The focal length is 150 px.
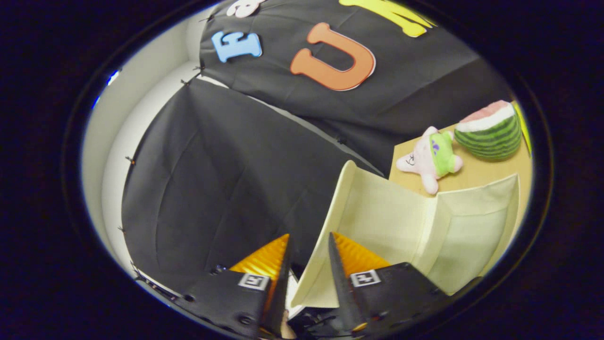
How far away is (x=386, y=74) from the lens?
385 mm

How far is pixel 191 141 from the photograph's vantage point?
0.685 meters

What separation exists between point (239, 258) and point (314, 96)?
109.8cm

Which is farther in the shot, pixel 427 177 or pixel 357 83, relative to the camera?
pixel 357 83

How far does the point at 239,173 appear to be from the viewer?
2.586ft

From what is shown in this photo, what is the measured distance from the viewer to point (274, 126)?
80.7 centimetres

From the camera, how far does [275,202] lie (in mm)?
824

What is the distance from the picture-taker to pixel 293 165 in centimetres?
82.9

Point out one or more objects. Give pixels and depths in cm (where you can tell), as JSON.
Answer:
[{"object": "storage box", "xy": [424, 222]}, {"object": "pink plush toy", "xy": [432, 158], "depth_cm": 31.7}, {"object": "wooden table", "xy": [476, 172]}, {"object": "watermelon toy", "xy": [490, 131]}]

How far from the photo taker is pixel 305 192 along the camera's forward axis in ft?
2.780

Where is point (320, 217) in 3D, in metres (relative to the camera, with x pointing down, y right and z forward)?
(0.313, 0.082, 0.866)

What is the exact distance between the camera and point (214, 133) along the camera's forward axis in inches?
29.33

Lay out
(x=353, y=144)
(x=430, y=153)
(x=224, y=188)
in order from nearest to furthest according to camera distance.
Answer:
(x=430, y=153) → (x=224, y=188) → (x=353, y=144)

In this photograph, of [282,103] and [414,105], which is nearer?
[414,105]

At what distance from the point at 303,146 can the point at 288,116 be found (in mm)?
236

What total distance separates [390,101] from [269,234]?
0.988 meters

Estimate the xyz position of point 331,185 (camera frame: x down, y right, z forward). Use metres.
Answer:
(0.090, 0.146, 0.858)

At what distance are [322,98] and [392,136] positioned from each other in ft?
1.352
